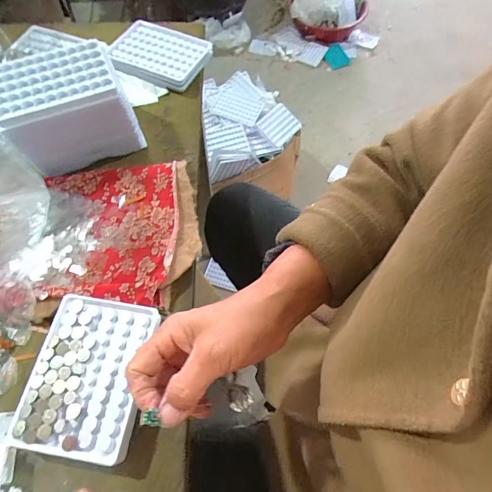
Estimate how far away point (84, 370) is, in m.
0.31
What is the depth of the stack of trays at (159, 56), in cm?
51.8
